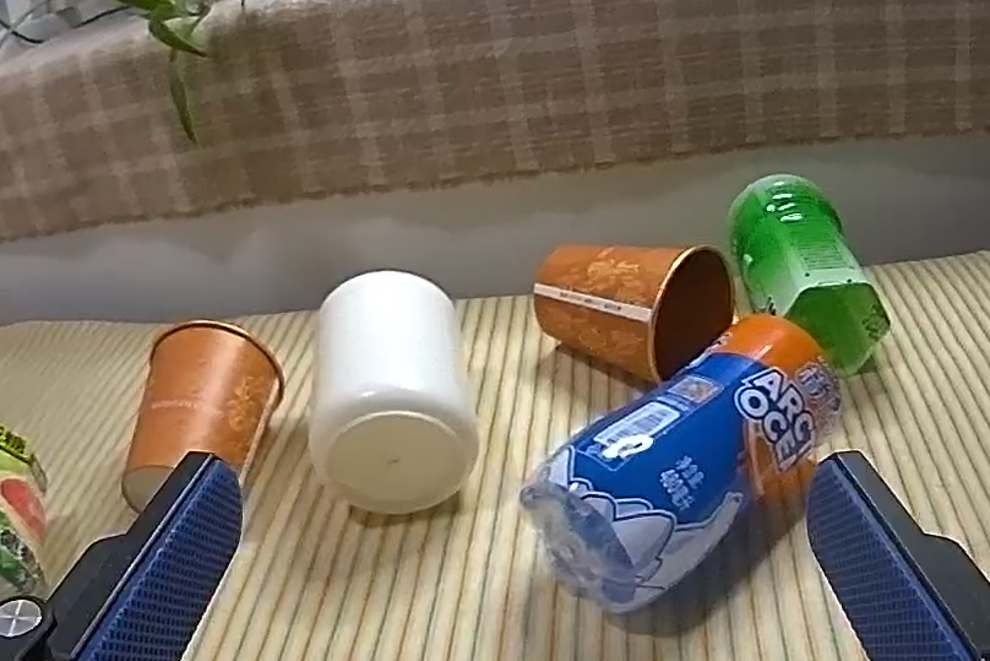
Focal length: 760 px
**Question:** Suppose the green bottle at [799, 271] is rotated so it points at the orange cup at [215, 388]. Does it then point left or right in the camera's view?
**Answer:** left

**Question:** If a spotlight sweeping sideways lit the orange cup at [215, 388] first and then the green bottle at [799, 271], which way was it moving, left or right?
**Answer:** right

